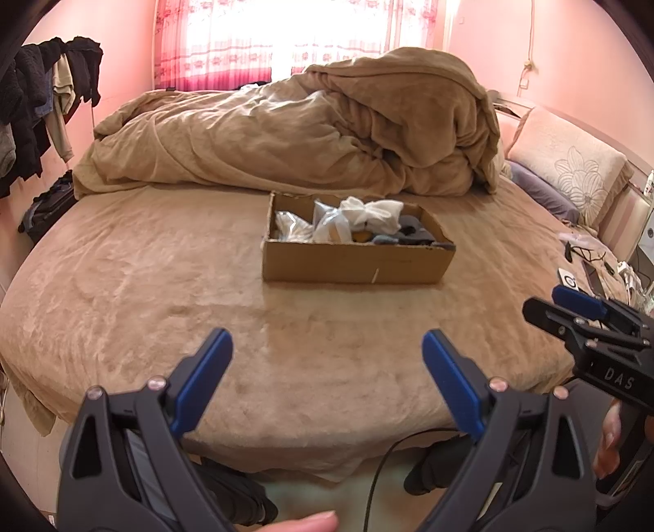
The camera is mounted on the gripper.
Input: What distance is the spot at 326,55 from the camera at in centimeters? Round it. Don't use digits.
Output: one hundred ninety-five centimetres
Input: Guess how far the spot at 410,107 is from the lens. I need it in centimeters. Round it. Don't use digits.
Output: thirty-nine centimetres
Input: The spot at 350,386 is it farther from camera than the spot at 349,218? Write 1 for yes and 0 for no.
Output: 0
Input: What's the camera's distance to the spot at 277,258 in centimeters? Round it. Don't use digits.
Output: twenty-nine centimetres
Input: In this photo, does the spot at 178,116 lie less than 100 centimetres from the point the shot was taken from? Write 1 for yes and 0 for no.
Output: 1
